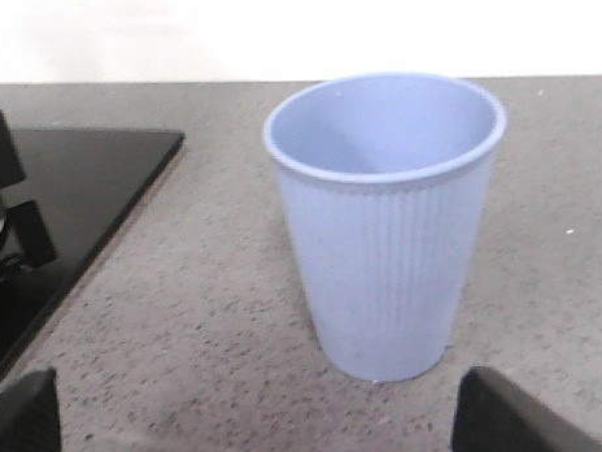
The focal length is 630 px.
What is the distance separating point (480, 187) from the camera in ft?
0.70

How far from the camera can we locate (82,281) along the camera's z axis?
343mm

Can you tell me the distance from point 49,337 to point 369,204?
0.626 feet

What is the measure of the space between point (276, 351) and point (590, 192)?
8.00 inches

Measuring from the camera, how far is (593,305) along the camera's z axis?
0.29m

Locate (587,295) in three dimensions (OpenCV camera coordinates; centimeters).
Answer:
(13.0, 3.2, 29.9)

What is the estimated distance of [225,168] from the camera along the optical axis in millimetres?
432

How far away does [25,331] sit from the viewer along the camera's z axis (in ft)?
0.99

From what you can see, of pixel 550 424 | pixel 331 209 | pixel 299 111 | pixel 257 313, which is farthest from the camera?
pixel 257 313

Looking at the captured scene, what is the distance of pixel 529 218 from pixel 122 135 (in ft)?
0.94

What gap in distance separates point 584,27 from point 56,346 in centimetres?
41.9

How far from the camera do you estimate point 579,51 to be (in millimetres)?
487

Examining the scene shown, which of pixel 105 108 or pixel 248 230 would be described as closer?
pixel 248 230

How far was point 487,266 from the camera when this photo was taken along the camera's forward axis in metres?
0.32

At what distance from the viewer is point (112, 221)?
0.37 m

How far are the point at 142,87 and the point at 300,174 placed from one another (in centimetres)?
39.5

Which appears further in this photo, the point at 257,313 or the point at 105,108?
the point at 105,108

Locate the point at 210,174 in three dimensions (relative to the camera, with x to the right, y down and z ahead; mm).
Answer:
(-61, -35, 428)

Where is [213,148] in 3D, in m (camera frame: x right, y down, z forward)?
(-0.063, -0.056, 0.456)

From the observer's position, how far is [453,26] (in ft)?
1.62

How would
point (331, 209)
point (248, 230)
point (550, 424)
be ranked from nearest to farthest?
point (550, 424)
point (331, 209)
point (248, 230)

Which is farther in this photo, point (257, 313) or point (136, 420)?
point (257, 313)

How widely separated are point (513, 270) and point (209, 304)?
151 millimetres
